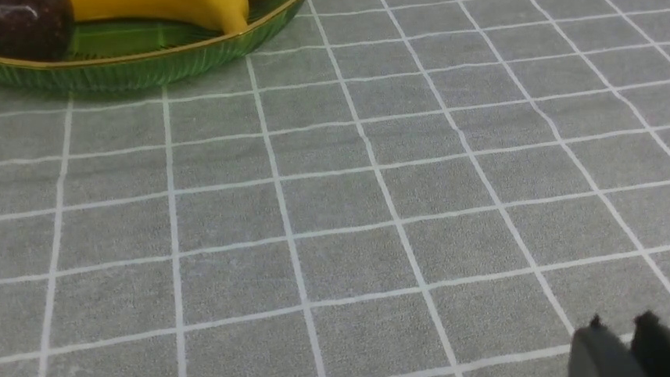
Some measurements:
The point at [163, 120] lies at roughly 37.5 centimeters from the camera.
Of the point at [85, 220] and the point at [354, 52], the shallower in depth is the point at [85, 220].
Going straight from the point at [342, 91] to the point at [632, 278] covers 18.2 centimeters.
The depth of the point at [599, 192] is 32.6 centimeters.
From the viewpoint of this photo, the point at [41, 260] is 30.1 centimeters away.
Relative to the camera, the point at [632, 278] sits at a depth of 28.7 centimeters.
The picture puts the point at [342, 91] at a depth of 39.3 centimeters.
